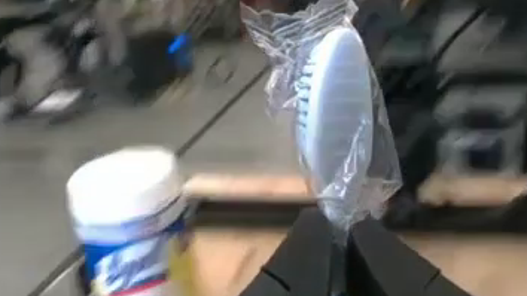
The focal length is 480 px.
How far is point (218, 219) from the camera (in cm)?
76.8
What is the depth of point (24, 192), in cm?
297.8
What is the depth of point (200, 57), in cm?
459.7
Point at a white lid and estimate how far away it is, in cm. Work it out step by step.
Pixel: (124, 186)
Edges: (69, 200), (178, 171)
Size in pixels = sqrt((178 - 69)**2 + (200 - 171)**2) = 113 px
Actual size ~ 10.5 cm
Distance from the camera = focal length * actual size / size in pixels = 480 * 10.5 / 113 = 44.6 cm
